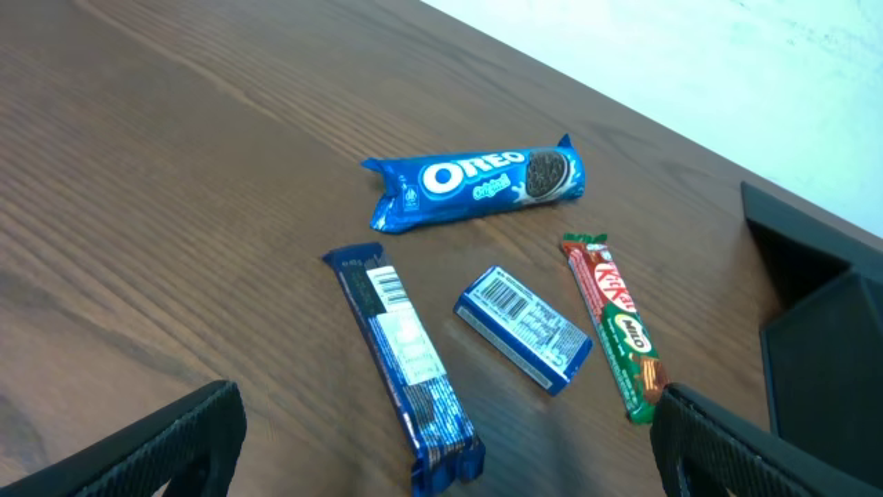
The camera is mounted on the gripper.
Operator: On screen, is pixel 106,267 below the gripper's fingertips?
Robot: No.
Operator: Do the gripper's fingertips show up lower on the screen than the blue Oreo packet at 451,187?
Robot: Yes.
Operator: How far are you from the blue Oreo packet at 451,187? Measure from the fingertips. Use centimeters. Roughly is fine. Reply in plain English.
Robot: The blue Oreo packet at 451,187 lies roughly 22 centimetres from the fingertips.
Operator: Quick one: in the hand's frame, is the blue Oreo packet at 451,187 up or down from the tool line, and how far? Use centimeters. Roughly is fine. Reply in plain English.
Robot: The TCP, moving up or down in the gripper frame to center on the blue Oreo packet at 451,187, needs to go 2 centimetres down.
